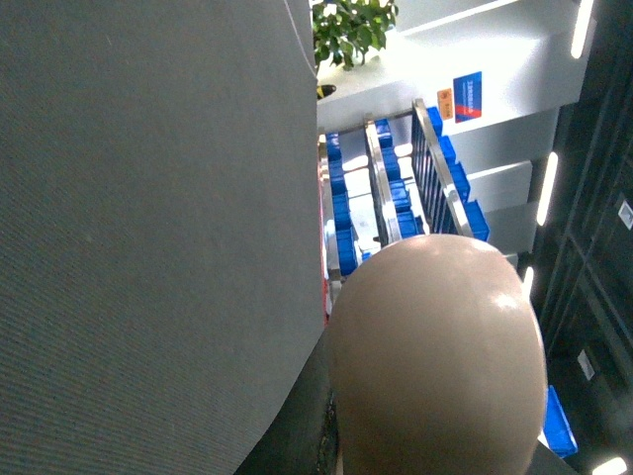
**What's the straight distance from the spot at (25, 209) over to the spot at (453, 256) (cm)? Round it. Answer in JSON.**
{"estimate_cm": 19}

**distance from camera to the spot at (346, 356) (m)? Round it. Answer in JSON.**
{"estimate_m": 0.07}

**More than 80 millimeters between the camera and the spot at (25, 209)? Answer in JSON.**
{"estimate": true}

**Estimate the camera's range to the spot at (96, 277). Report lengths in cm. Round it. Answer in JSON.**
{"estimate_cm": 20}

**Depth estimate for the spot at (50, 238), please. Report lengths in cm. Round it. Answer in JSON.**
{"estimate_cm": 18}

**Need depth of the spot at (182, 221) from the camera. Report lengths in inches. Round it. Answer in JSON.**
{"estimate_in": 12}

